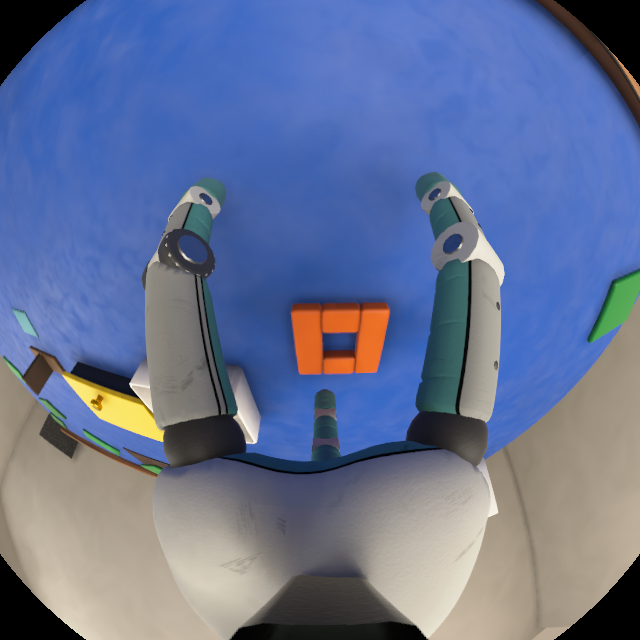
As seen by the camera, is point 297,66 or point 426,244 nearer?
point 297,66

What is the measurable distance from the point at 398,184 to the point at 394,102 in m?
0.05

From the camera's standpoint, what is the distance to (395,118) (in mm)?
96

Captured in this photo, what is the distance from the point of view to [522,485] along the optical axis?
1058 mm

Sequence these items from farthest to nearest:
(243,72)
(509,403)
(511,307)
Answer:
1. (509,403)
2. (511,307)
3. (243,72)

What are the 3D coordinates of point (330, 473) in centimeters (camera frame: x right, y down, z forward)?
(0.2, 2.7, 3.7)

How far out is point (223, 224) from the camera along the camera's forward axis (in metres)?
0.14

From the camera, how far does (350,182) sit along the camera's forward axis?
122 mm

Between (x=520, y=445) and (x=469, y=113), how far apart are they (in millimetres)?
2215

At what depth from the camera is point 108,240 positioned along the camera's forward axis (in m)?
0.13

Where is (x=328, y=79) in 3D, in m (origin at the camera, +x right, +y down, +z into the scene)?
(0.005, -0.130, 0.082)

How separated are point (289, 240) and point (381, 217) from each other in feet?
0.20

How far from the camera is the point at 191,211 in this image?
6.7 centimetres

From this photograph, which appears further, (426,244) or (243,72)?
(426,244)

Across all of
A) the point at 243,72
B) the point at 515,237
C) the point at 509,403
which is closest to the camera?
the point at 243,72

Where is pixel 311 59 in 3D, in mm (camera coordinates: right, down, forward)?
(-5, -141, 73)

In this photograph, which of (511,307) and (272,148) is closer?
(272,148)

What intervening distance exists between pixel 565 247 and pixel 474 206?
0.13 meters

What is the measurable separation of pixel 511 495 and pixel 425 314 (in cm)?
214.1

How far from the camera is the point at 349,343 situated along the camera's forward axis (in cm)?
20.3

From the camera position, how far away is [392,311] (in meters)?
0.18

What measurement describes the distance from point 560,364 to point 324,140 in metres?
0.45

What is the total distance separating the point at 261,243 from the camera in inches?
5.78
